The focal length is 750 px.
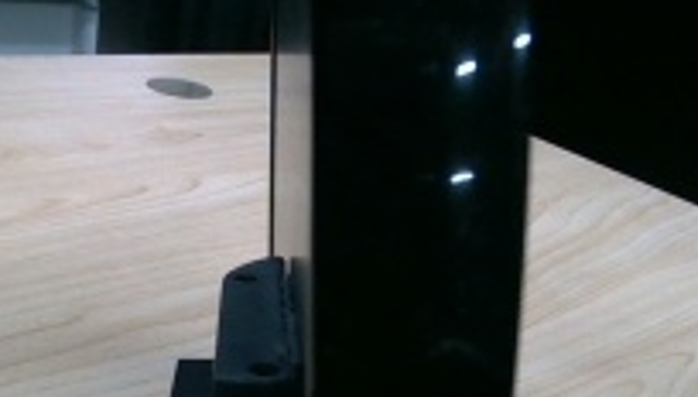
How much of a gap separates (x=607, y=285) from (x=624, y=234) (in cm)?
9.0

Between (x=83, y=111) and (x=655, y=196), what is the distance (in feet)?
1.326

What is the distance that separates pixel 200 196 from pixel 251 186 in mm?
37

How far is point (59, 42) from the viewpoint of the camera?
1780mm

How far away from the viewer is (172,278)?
30.2 cm

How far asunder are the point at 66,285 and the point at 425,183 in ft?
0.829

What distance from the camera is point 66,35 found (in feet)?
5.866

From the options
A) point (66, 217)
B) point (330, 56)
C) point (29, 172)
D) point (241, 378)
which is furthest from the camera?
point (29, 172)

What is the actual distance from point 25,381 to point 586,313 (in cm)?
25.9

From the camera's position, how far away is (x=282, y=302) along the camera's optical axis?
98 mm

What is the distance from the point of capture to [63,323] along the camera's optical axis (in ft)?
0.836

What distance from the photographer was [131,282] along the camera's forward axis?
29.0 centimetres

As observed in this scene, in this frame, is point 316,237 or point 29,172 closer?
point 316,237

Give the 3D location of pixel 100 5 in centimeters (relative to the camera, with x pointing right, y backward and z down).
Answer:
(-60.7, -180.3, -47.0)

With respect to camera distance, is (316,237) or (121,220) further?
(121,220)

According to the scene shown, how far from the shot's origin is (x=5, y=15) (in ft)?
5.510

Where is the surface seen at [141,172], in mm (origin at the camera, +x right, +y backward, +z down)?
(-112, -393, -14)

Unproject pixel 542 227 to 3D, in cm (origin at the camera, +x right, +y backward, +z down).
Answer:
(11.2, -45.6, 1.8)

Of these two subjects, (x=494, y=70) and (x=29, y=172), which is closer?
(x=494, y=70)

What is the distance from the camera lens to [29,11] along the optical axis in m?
1.709

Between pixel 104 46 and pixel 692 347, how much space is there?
5.674ft

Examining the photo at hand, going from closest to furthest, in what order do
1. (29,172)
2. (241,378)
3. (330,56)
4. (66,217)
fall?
(330,56), (241,378), (66,217), (29,172)

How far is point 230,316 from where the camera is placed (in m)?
0.094
